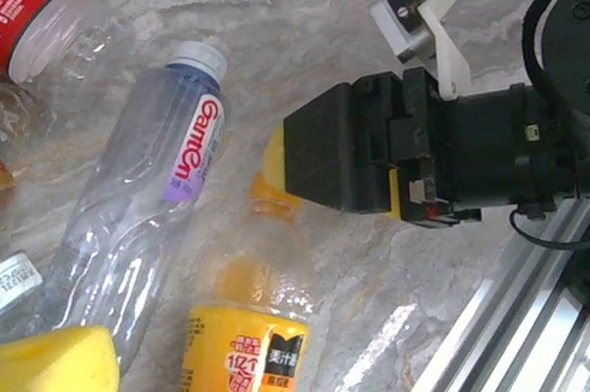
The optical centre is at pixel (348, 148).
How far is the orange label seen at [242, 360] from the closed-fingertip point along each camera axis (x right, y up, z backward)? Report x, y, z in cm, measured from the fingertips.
(-5.1, -6.4, -16.8)

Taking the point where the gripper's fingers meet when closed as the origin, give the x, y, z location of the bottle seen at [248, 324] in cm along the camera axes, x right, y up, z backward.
(-4.9, -4.9, -17.3)

